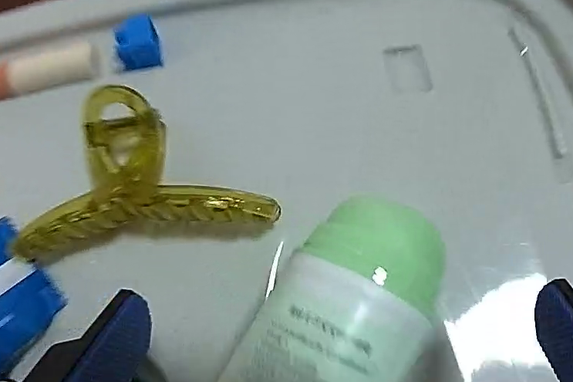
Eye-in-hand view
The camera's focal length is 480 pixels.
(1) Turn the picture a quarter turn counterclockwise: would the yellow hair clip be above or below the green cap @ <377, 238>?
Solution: below
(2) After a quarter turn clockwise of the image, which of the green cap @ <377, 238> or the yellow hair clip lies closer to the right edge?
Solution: the yellow hair clip
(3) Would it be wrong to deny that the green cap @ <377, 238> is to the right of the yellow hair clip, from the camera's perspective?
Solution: yes
